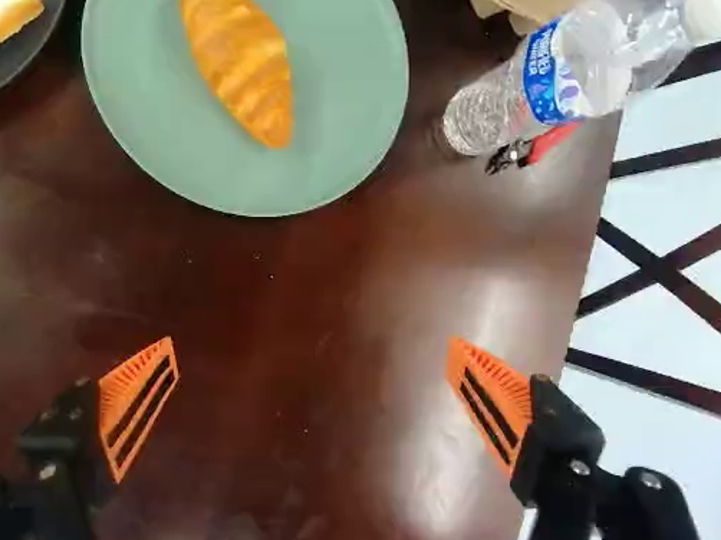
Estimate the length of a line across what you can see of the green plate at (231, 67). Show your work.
True span ≈ 25.5 cm
Opposite edges: (85, 67), (407, 67)
Apparent span = 407 - 85 = 322 px
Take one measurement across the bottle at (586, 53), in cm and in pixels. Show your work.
True span ≈ 6.6 cm
Opposite edges: (563, 15), (620, 108)
Apparent span = √((620 - 563)² + (108 - 15)²) = 109 px
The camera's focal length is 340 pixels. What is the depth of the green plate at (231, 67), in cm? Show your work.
Depth = focal length · true span / apparent span = 340 · 25.5 / 322 = 26.9 cm
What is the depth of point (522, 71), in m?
0.232
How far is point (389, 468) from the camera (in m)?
0.319
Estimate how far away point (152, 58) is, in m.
0.267
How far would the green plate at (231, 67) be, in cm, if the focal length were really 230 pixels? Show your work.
Depth = focal length · true span / apparent span = 230 · 25.5 / 322 = 18.2 cm
